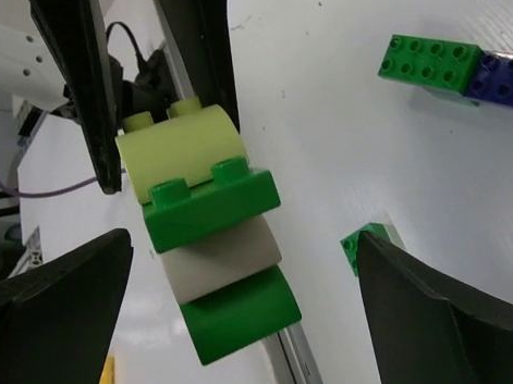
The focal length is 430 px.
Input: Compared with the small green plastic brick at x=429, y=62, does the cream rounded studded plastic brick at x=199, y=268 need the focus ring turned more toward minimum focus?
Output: yes
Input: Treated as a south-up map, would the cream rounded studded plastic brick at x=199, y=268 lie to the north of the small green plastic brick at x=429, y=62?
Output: yes
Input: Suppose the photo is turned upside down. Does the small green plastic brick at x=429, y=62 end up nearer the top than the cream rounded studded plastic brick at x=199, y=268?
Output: no
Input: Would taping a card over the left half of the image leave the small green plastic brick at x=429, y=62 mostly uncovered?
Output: yes
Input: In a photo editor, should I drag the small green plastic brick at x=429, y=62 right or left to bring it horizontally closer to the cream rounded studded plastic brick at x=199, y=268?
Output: left
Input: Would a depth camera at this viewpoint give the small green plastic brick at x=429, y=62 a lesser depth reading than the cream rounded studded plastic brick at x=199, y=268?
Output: no
